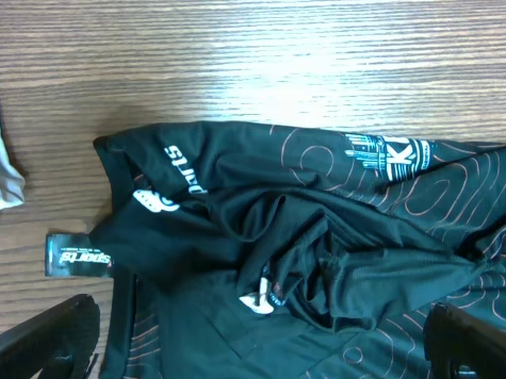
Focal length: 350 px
### From the tips of the fingers, how far forward along the approach axis is the fabric at pixel <385, 225>?
Depth-wise, along the approach, the fabric at pixel <385, 225> lies in front of the fingers by 0.14m.

### Is the small dark tag at pixel <75, 260> found on the right side of the jaws from the camera's view? True or false?
False

### Should the hand be moved left or right to match up with the fabric at pixel <385, 225>?
Measured against the claw, the fabric at pixel <385, 225> lies right.

### 0.093m forward along the gripper axis — would that still leave it short of the small dark tag at pixel <75, 260>? True or false?
True

